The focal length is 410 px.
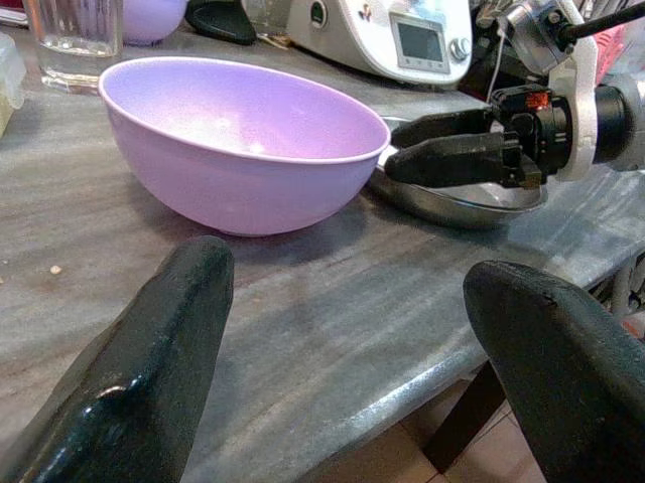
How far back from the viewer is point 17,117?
26.6 centimetres

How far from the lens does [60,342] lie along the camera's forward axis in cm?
13.8

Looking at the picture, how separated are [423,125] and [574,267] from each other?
5.61 inches

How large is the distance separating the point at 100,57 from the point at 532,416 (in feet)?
1.237

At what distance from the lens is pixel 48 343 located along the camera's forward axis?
0.137 metres

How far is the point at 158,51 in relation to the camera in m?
0.484

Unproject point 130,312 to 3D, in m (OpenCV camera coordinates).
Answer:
(-0.032, 0.012, 0.067)

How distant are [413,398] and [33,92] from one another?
13.48 inches

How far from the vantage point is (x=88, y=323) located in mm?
147

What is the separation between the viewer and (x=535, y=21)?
21.4 centimetres

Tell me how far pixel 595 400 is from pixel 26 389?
14.6 cm

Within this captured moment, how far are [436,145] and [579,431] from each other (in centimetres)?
19.0

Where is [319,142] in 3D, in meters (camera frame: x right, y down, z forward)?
(-0.003, -0.064, 0.262)

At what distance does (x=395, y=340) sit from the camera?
17.8 centimetres

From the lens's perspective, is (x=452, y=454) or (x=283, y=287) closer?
(x=283, y=287)

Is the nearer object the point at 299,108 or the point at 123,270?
the point at 123,270

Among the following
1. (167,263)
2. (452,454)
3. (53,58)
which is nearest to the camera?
(167,263)

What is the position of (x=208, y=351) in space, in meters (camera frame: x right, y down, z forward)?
(-0.023, 0.022, 0.081)

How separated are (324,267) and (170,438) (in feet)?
0.483

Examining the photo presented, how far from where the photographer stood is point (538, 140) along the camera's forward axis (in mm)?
233

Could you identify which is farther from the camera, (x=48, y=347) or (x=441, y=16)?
(x=441, y=16)

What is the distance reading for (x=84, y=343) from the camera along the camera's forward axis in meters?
0.140

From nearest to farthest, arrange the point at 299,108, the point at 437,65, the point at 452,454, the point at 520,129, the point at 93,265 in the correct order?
the point at 93,265 < the point at 520,129 < the point at 299,108 < the point at 437,65 < the point at 452,454
